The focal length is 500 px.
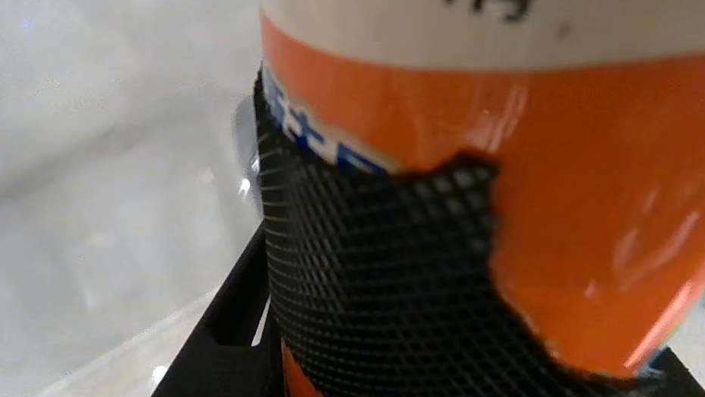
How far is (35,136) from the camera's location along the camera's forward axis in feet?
1.077

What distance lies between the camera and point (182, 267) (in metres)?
0.444

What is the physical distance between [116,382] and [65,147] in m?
0.256

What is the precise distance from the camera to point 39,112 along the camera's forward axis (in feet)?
1.067

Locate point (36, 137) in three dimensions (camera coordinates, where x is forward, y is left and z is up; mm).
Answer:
(329, 207, 40)

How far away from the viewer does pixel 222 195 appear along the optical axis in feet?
1.409

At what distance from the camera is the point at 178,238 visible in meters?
0.424

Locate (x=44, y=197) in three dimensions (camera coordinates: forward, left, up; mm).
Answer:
(347, 214, 0)

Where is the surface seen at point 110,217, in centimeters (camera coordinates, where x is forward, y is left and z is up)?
(38.0, 18.4, -1.5)

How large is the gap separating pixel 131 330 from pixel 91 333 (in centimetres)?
3.4

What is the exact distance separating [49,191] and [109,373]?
0.689 feet

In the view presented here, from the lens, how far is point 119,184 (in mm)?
372

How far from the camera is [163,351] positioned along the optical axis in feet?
1.604

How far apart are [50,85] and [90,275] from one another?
0.154 m

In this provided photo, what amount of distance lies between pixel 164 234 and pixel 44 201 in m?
0.092

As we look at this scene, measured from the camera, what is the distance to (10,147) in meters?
0.323

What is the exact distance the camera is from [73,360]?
0.435 m
